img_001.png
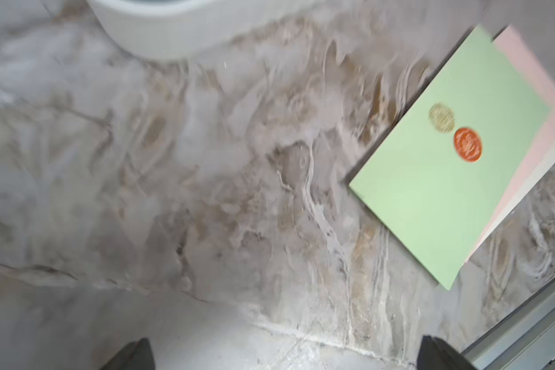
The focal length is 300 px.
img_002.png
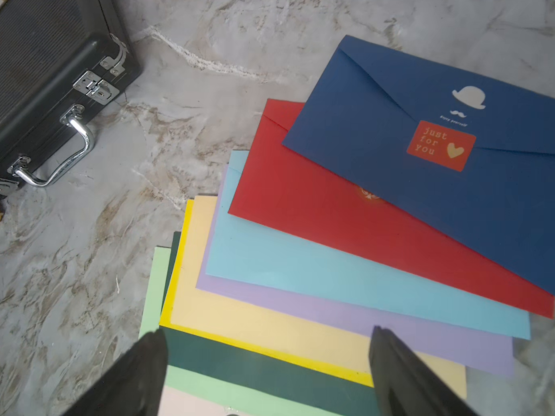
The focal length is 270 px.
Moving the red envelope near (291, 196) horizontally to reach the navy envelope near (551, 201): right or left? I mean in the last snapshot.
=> right
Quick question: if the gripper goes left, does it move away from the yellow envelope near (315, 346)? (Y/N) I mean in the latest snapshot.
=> Y
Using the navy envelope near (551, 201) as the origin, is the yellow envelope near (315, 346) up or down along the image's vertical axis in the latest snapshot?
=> down
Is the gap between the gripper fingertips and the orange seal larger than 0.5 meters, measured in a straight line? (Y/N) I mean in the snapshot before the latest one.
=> N
